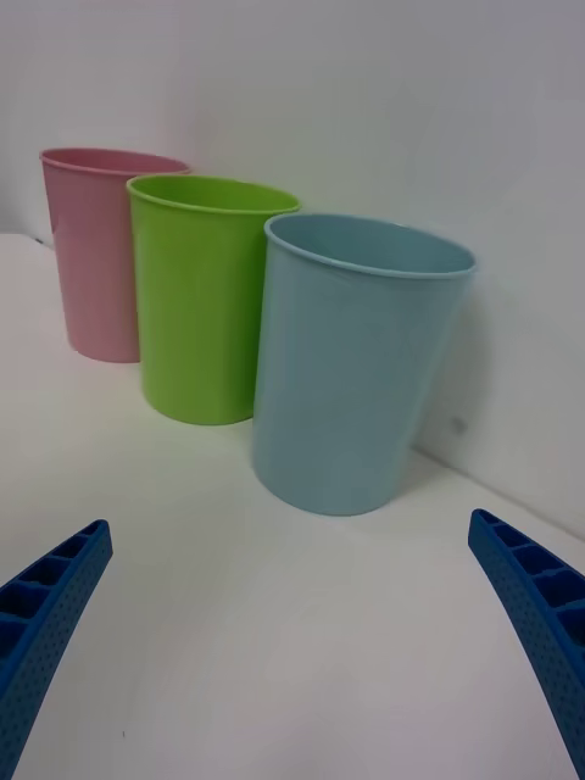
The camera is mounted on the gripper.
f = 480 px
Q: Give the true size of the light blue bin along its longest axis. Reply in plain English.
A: About 26.3 cm.
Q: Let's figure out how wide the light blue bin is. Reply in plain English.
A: It's about 14.1 cm across.
